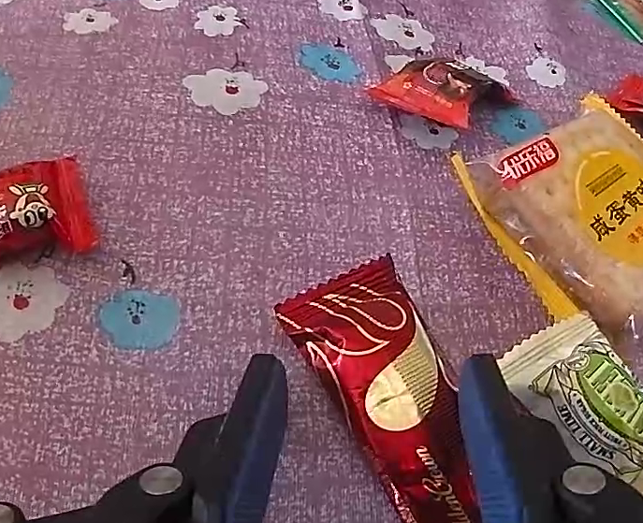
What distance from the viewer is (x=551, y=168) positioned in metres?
0.166

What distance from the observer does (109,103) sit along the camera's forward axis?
0.171 metres

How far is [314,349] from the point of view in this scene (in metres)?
0.134

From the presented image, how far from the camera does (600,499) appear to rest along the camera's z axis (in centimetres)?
7.0

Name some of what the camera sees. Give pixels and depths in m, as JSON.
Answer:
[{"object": "green-white sachet", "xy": [597, 412], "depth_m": 0.124}, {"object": "purple flowered cloth", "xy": [176, 131], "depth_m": 0.170}, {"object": "red candy", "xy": [24, 217], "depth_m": 0.124}, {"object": "dark red wafer packet", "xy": [400, 412], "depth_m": 0.123}, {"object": "yellow cracker packet", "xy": [597, 217], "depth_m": 0.159}]

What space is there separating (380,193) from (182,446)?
0.102m

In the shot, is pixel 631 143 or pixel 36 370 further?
pixel 631 143

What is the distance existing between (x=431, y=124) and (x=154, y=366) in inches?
4.85

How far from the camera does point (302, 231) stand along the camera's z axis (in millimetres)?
158

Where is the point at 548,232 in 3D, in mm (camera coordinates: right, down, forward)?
(63, -8, 153)

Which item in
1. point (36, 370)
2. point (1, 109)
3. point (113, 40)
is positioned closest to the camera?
point (36, 370)

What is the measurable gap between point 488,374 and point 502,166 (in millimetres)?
76

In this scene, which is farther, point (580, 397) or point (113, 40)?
point (113, 40)

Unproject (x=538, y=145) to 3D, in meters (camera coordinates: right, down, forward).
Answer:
(0.068, -0.036, 0.170)

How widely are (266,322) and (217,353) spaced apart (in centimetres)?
1.5

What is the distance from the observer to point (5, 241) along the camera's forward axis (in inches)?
4.91

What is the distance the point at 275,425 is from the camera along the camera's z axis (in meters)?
0.110

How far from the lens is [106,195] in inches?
5.96
